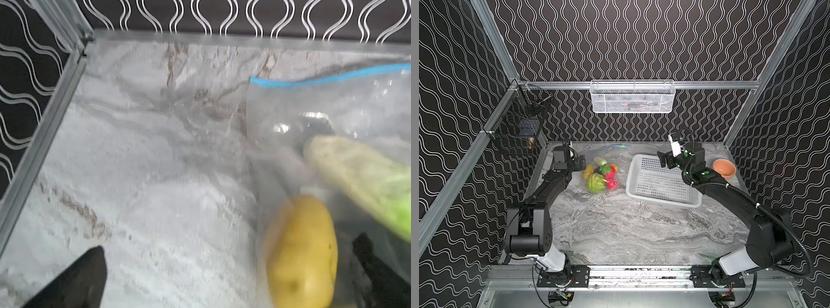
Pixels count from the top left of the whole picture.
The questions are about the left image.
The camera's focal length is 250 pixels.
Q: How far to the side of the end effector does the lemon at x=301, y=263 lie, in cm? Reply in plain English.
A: Roughly 5.4cm to the right for the lemon at x=301, y=263.
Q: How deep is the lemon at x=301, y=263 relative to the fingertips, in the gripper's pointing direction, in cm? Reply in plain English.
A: Still 5.5cm.
